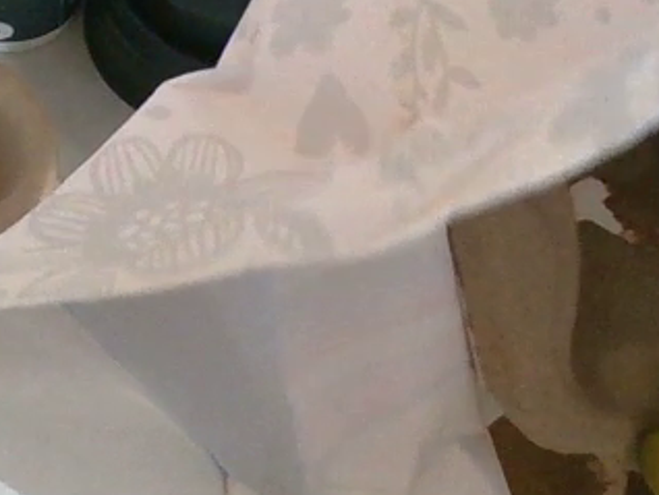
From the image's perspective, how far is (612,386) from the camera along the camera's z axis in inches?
6.02

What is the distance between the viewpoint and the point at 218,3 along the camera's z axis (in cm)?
28.9

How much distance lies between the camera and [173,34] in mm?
293

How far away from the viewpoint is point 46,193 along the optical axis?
10.15 inches

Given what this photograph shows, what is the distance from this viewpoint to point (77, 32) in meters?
0.34

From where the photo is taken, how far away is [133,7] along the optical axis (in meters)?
0.29

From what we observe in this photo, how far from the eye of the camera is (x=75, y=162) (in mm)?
331
